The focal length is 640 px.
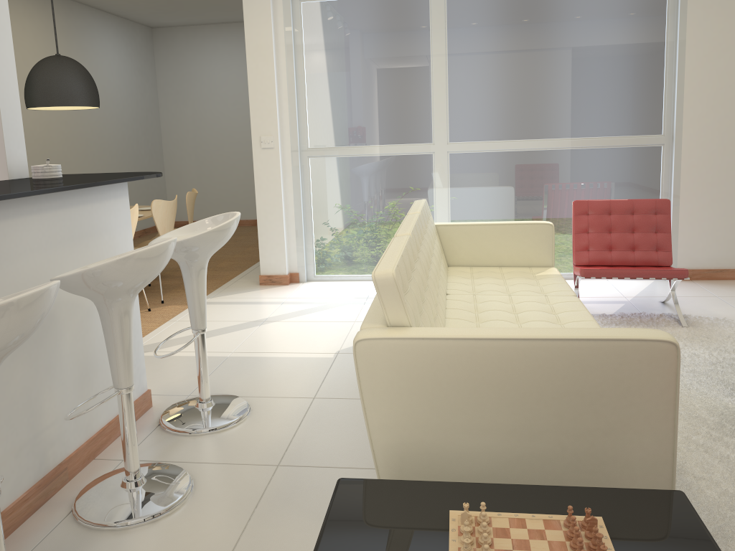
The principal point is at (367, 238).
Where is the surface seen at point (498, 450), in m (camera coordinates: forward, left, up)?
(1.98, -0.41, -0.66)

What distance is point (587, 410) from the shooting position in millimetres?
1920

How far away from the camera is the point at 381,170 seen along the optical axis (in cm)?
588

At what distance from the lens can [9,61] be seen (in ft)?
10.6

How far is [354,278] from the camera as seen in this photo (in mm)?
6072

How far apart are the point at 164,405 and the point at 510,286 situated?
2063 millimetres

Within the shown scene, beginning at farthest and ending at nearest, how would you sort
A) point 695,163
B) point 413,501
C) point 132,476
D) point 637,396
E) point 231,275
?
point 231,275 → point 695,163 → point 132,476 → point 637,396 → point 413,501

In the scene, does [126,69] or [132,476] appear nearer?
[132,476]

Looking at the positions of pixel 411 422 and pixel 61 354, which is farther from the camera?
pixel 61 354

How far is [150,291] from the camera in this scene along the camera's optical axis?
5984mm

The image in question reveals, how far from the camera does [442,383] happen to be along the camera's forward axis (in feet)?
6.45

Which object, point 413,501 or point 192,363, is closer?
point 413,501

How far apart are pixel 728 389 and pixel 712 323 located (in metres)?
1.19

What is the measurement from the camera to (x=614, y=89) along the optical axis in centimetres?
550

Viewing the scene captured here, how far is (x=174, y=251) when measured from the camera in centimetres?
289

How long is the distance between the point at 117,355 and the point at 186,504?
0.63 meters

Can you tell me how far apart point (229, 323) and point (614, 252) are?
2.95 m

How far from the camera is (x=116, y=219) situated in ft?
9.97

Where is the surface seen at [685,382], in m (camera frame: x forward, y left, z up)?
(3.36, -1.69, -0.77)

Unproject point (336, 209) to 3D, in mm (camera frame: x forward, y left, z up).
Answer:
(5995, 288, 272)

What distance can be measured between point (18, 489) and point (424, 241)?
6.83 ft

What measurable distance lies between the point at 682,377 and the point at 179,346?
3.11 metres

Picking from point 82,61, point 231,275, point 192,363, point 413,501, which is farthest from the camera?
point 82,61
